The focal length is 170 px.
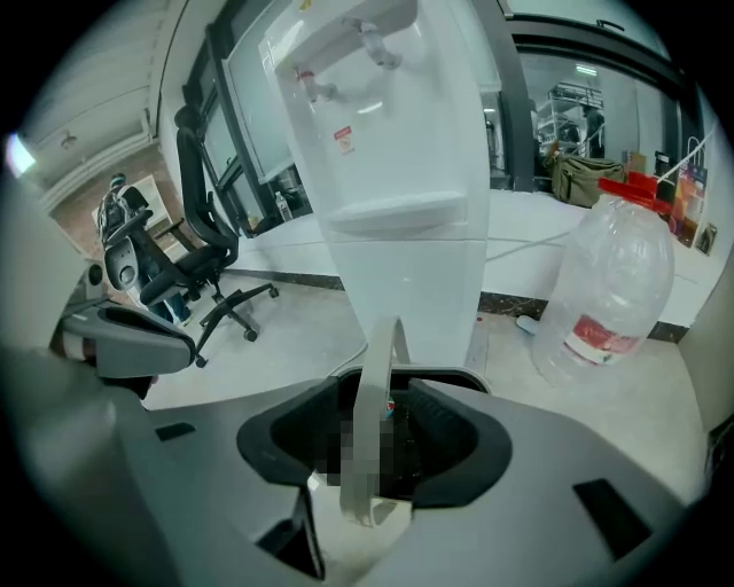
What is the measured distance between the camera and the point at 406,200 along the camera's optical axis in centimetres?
22.0

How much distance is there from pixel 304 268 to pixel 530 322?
112.2cm

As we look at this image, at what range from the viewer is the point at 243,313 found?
1.05 metres

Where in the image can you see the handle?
(374,401)

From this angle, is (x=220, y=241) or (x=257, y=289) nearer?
(x=220, y=241)

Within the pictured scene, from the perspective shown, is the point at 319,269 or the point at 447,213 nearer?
the point at 447,213

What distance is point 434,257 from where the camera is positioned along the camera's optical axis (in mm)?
250

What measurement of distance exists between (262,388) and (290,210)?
1202 mm

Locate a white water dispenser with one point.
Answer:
[390, 149]

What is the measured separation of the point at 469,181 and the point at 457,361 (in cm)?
38.1

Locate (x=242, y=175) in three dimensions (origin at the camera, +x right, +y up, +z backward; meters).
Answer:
(-1.268, 1.166, -1.275)

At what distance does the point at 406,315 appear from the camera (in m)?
0.36

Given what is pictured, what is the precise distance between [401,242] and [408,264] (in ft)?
0.13

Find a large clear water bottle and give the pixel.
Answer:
[602, 291]

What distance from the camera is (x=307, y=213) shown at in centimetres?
113.5

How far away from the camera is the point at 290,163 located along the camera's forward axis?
37.17 inches

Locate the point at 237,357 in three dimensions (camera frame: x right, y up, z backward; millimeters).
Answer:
(-688, -328, -735)

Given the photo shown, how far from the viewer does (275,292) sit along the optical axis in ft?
3.61

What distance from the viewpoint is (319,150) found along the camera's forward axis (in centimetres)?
24.3

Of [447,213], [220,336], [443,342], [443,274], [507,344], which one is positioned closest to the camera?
[447,213]
